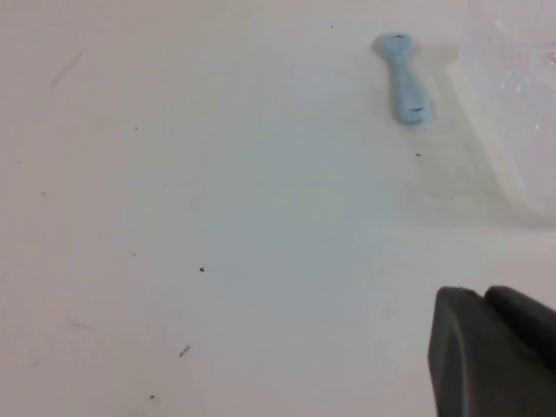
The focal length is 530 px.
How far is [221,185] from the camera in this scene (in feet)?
1.14

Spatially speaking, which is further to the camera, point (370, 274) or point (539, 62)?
point (539, 62)

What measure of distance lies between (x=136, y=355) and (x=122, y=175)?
14.8cm

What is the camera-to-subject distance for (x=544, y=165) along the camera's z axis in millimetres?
342

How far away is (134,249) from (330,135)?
16.5 centimetres

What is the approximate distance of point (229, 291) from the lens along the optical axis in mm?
279

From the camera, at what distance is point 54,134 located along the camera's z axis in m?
0.40

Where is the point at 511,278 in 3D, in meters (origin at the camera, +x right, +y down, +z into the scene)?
(0.120, 0.034, 0.277)

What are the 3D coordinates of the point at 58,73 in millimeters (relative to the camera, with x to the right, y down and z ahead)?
(-200, -127, 482)

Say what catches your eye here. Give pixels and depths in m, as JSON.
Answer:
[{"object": "blue spatula", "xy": [404, 78], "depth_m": 0.439}]

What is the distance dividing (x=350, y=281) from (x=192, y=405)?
0.335 ft

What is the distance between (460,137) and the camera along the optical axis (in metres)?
0.38

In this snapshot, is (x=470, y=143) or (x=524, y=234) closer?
(x=524, y=234)

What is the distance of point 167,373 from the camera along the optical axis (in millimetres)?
243

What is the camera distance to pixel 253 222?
0.32 metres

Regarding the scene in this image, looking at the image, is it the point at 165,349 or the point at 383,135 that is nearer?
the point at 165,349

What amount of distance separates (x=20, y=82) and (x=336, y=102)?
0.28 meters

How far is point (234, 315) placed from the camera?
0.876ft
